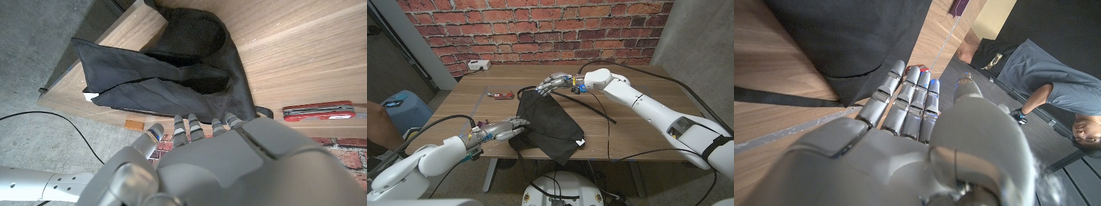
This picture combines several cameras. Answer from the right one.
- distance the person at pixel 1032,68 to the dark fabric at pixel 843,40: 117 cm
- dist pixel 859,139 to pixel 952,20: 50 cm
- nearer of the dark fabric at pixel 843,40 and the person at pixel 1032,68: the dark fabric
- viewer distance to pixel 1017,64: 94 cm
